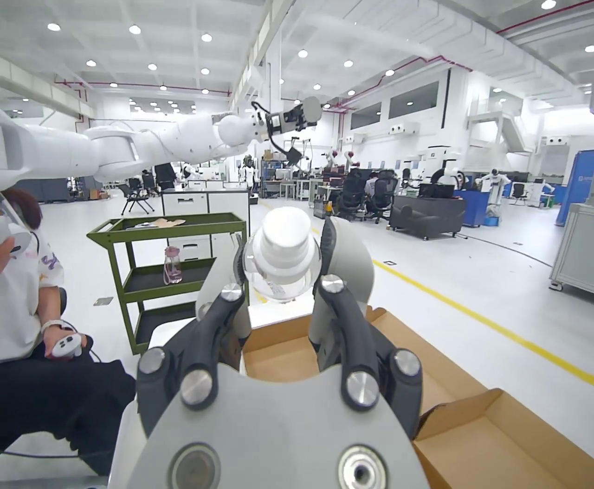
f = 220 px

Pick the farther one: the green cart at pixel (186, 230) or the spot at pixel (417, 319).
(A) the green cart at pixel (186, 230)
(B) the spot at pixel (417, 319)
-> B
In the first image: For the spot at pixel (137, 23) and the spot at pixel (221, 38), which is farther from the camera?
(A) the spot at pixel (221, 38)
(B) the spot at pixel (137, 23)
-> A
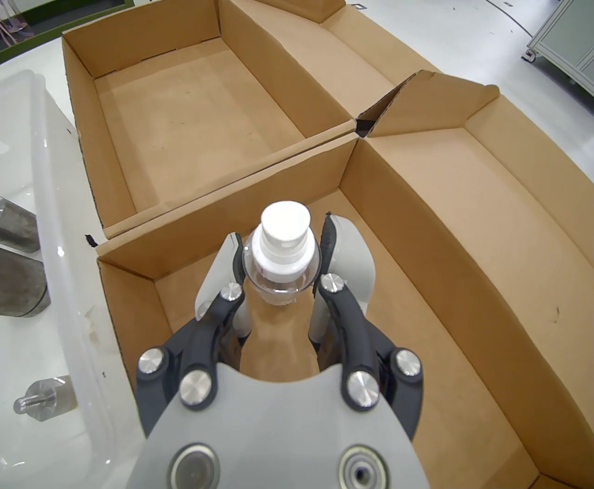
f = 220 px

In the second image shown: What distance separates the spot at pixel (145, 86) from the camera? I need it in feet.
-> 1 foot
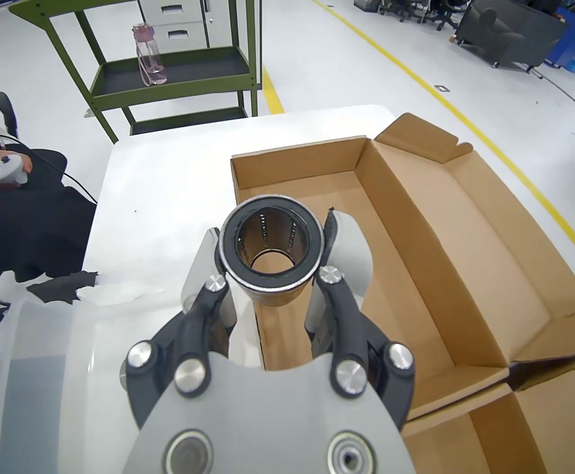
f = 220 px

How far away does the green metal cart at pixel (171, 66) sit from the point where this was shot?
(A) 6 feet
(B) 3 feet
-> B
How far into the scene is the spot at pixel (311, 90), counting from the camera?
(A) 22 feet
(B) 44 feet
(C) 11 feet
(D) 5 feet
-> D
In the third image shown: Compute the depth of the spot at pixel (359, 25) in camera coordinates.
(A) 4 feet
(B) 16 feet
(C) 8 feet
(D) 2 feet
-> C
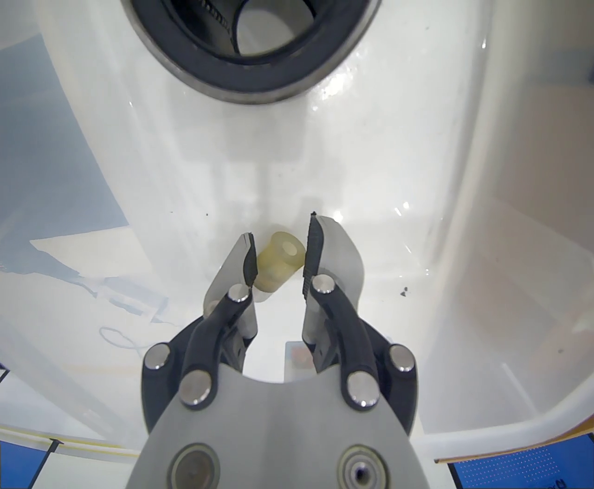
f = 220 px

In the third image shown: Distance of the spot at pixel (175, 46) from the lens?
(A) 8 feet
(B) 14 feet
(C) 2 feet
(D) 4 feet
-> D
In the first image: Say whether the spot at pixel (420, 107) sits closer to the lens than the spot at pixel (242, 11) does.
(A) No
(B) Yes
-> A
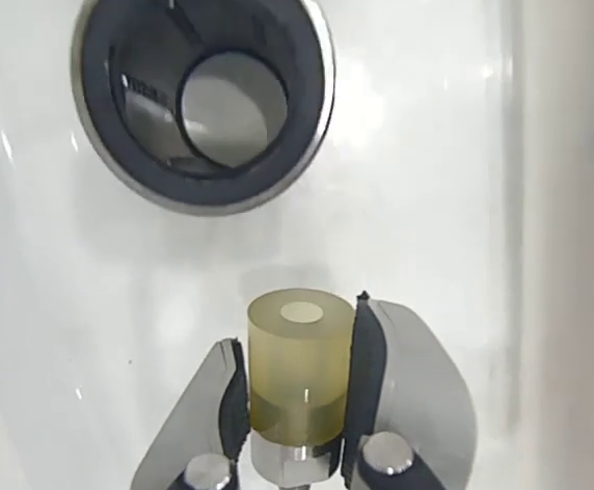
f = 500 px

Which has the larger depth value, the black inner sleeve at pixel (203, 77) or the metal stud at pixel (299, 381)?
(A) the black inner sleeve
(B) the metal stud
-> A
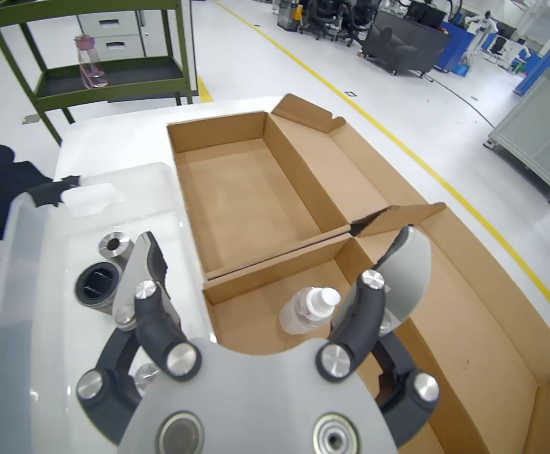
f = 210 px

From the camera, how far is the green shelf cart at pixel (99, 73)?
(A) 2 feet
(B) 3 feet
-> B
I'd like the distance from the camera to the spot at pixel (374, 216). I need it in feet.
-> 1 foot
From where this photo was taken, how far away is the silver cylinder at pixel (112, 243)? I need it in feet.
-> 1 foot
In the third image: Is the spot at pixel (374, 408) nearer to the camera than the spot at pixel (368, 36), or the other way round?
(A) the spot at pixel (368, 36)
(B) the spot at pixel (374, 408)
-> B
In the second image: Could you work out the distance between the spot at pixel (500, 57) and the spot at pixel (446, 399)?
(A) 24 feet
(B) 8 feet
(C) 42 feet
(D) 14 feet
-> B
